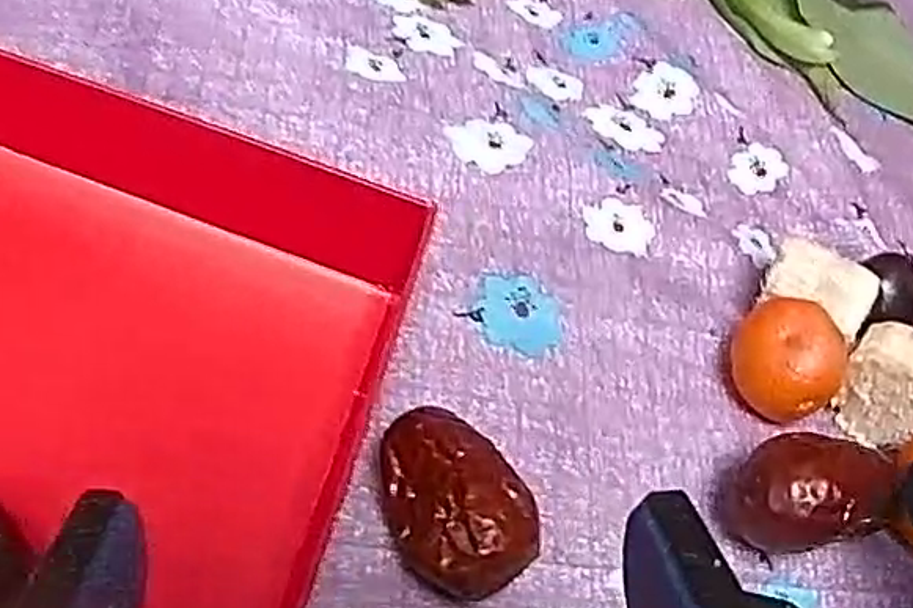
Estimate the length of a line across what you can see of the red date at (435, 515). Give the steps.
Physical span ≈ 3.0 cm
Endpoints: (393, 548), (506, 460)
Span in the image = sqrt((506 - 393)^2 + (548 - 460)^2) = 143 px
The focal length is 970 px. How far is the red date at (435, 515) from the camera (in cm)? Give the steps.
Depth = focal length * physical span / span in the image = 970 * 3.0 / 143 = 20.3 cm
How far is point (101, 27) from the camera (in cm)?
30.9
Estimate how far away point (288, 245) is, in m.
0.25
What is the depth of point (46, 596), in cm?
9.7
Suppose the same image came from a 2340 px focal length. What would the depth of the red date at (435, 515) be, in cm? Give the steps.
Depth = focal length * physical span / span in the image = 2340 * 3.0 / 143 = 49.1 cm
